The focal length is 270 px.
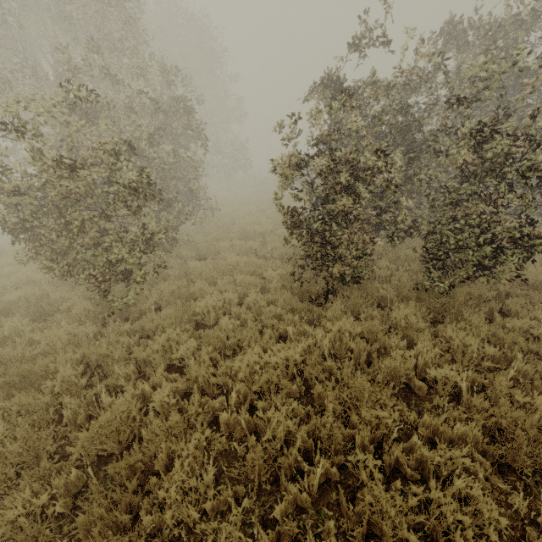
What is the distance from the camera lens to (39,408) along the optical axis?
3.78 metres

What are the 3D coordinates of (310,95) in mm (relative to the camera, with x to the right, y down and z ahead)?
(977, -4359, 6723)

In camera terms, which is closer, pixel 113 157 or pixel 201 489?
pixel 201 489

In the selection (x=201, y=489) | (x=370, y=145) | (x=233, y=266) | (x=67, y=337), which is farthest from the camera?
(x=233, y=266)

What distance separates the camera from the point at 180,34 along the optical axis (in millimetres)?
21312

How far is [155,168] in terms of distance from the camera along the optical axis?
8656 millimetres

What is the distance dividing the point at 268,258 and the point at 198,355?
16.7 feet

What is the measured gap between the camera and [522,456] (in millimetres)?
2887

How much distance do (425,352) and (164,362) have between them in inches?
168

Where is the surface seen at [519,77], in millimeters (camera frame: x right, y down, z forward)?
(6356, -4948, 6930)

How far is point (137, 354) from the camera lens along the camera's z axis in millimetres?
4754

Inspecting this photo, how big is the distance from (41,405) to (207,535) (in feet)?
10.0

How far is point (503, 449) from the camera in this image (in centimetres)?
293

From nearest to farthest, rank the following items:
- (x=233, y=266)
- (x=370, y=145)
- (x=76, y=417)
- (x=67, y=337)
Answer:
1. (x=76, y=417)
2. (x=67, y=337)
3. (x=370, y=145)
4. (x=233, y=266)

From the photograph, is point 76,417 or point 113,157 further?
point 113,157

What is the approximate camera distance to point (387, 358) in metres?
4.44

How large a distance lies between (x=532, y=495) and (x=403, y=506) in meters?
1.53

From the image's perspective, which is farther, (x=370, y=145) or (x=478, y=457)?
(x=370, y=145)

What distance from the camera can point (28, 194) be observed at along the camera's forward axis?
5227mm

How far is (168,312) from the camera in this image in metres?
6.00

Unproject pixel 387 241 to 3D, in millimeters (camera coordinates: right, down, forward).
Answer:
(2065, -518, 4805)

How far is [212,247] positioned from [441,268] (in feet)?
23.4

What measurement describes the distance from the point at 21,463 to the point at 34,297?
14.6ft
